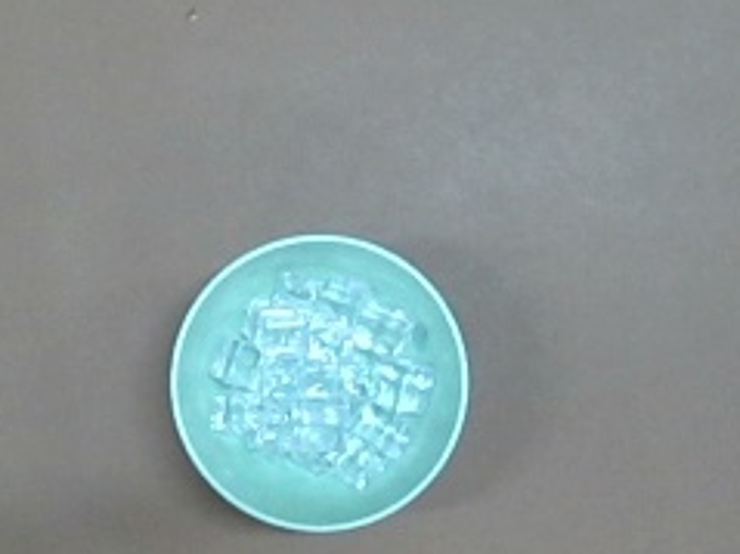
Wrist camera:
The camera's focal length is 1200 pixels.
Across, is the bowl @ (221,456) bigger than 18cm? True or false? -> false
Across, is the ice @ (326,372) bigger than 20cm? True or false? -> false
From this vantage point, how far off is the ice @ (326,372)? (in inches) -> I'd estimate 22.6in.
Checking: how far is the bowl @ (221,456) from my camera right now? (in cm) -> Somewhere near 56.7cm.
